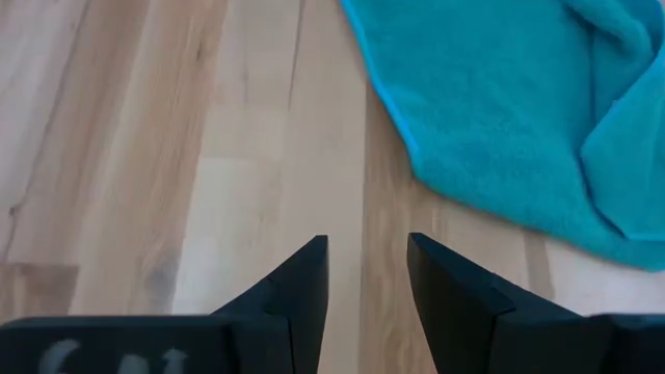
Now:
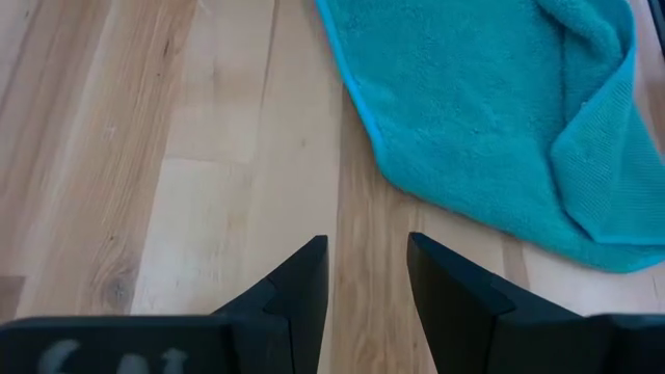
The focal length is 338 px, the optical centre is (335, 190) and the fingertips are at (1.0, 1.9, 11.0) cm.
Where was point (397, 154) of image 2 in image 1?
[425, 155]
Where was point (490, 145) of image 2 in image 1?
[521, 146]
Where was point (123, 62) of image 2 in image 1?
[160, 67]
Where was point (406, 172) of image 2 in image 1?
[438, 173]
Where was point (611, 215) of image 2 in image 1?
[644, 213]
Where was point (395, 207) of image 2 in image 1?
[418, 205]
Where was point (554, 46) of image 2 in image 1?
[583, 46]
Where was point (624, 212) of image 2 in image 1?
[658, 210]
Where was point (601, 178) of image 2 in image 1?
[632, 176]
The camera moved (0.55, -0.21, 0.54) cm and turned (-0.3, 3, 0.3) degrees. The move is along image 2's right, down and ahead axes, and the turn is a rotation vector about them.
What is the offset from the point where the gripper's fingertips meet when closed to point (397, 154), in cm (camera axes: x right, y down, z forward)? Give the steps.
Match in image 1: (425, 155)
Lens distortion: small
Corrected for the turn = (425, 155) rotated by (0.3, -3, -0.3) degrees = (406, 153)
Disparity in x = 406 - 397 = 9 px, too small to triangulate
Depth ≈ 17.8 cm
Right of the camera = (x - centre x) * depth / focal length = (397 - 335) * 17.8 / 338 = 3.3 cm
Down from the camera = (y - centre y) * depth / focal length = (154 - 190) * 17.8 / 338 = -1.9 cm
Offset = (right, down, depth) - fingertips = (3.3, -1.9, 17.8) - (1.0, 1.9, 11.0) = (2.3, -3.8, 6.8) cm
Would the fingertips close on that exact spot? no
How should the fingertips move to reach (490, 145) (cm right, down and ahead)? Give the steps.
Match in image 1: (521, 146)
Lens distortion: small
Corrected for the turn = (521, 146) rotated by (0.3, -3, -0.3) degrees = (498, 144)
Disparity in x = 498 - 490 = 8 px, too small to triangulate
Depth ≈ 19.3 cm
Right of the camera ≈ 9.0 cm
Down from the camera ≈ -2.6 cm
Offset = (right, down, depth) - fingertips = (9.0, -2.6, 19.3) - (1.0, 1.9, 11.0) = (8.0, -4.5, 8.3) cm
Would the fingertips close on that exact spot? no
